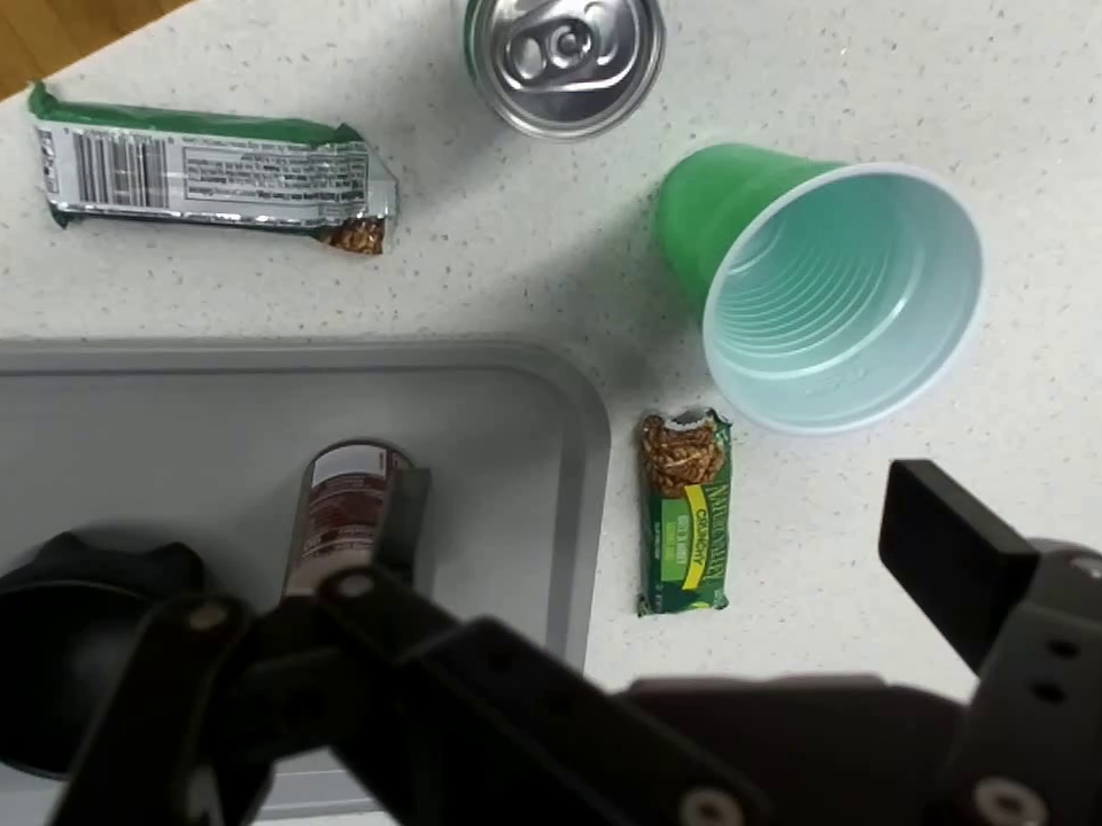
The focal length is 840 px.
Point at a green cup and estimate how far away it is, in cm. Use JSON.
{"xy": [822, 254], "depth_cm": 33.9}
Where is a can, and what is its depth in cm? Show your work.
Position in the image: (563, 55)
Edges: (468, 70), (658, 70)
Apparent span = 658 - 468 = 190 px
True span ≈ 5.3 cm
Distance = focal length * true span / apparent span = 840 * 5.3 / 190 = 23.4 cm
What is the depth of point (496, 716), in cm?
8.1
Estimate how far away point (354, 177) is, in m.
0.330
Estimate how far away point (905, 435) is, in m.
0.436
